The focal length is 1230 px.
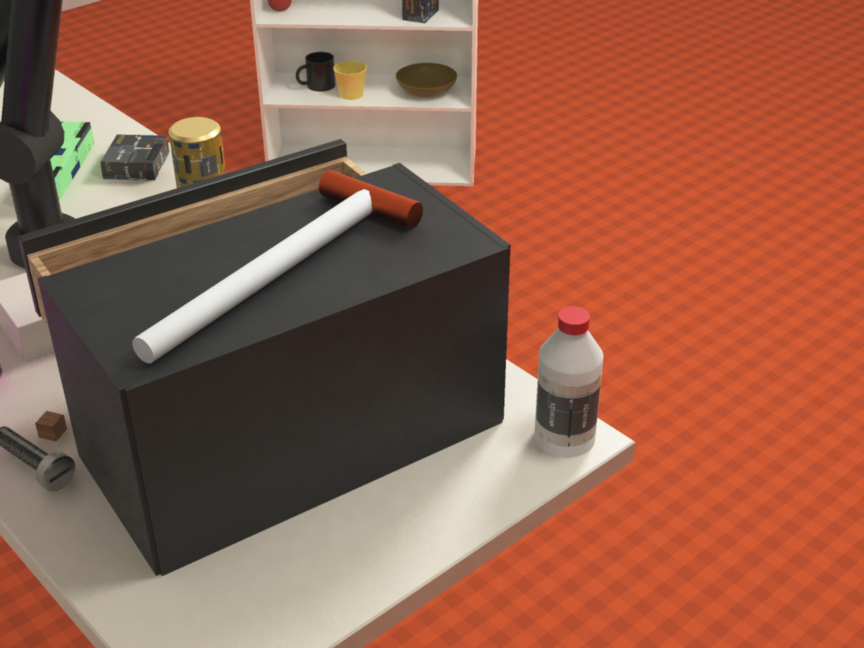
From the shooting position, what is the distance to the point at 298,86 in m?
3.281

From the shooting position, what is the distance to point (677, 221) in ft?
10.321

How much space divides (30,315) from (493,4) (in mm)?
3261

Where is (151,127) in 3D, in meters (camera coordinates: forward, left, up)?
(3.593, 0.822, 0.577)

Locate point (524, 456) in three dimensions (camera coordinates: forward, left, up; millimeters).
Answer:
(1245, -94, -134)

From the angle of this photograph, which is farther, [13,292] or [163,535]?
[13,292]

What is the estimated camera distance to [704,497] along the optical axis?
2.328 m

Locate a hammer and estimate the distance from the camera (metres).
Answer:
(279, 259), 1.107 metres

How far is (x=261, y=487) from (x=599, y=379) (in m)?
0.344

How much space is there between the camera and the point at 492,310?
1191 mm

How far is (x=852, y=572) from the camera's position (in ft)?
7.129

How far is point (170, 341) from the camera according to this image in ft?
3.336

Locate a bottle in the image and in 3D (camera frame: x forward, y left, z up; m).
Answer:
(568, 387), at (1.190, -0.132, -0.062)

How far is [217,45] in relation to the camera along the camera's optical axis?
160.49 inches

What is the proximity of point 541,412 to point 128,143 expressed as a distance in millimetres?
822

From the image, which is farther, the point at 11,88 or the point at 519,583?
the point at 519,583

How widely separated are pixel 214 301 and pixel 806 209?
245.2 centimetres

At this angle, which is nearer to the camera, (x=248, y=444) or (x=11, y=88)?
(x=248, y=444)

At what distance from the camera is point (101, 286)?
1111mm
